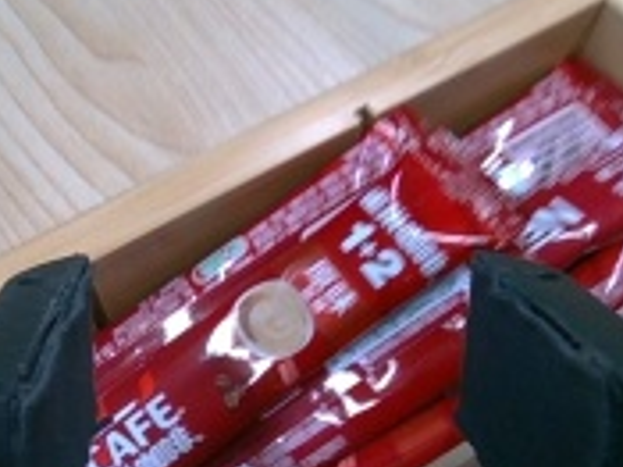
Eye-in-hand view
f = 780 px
Query: How much farther into the scene does the surface at (30, 55) lie than the red coffee sachets seen at (300, 326)? [m] Roughly is fine.
Result: Around 0.13m, I think.
Query: between the surface at (393, 130) and the surface at (108, 115) which is further from camera
Result: That's the surface at (108, 115).
Query: From the camera, how far is the surface at (311, 447)? [m] Roughly is fine.
Result: I'd say 0.15m.
Query: How far away does the surface at (443, 201) sit from the point where this was shot? [m] Roughly is fine.
Result: The camera is 0.15m from the surface at (443, 201).
